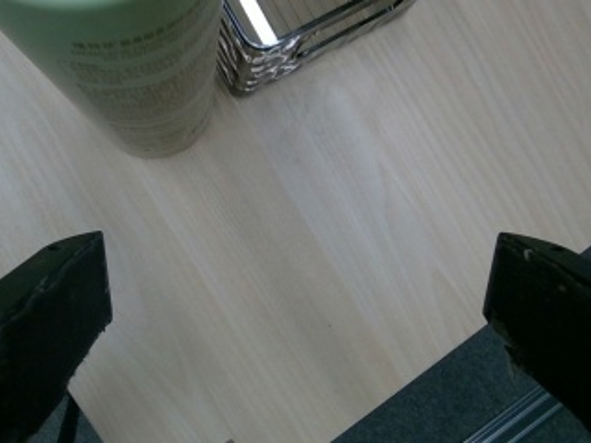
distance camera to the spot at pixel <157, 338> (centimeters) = 26
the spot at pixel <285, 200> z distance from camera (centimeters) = 28
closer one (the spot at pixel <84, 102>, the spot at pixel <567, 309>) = spot at pixel <567, 309>
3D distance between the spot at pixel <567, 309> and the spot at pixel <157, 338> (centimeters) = 24
